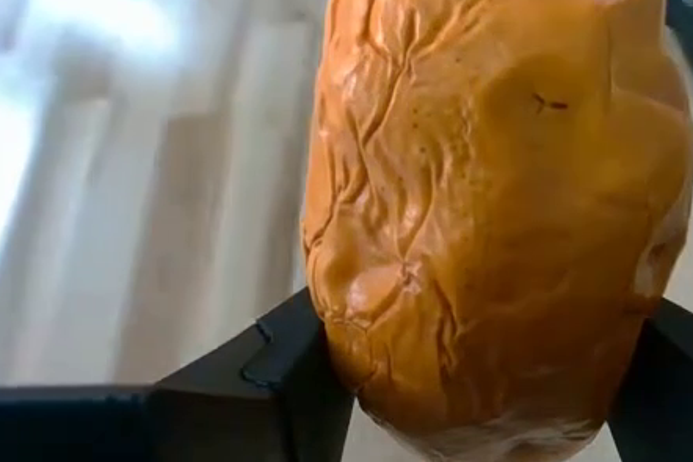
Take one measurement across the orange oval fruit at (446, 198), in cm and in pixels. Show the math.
Real size ≈ 5.1 cm
Edges: (304, 198), (692, 198)
Size in pixels = 692 − 304 = 388 px
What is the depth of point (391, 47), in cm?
6.2
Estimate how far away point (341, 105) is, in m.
0.07
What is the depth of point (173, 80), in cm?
27.8
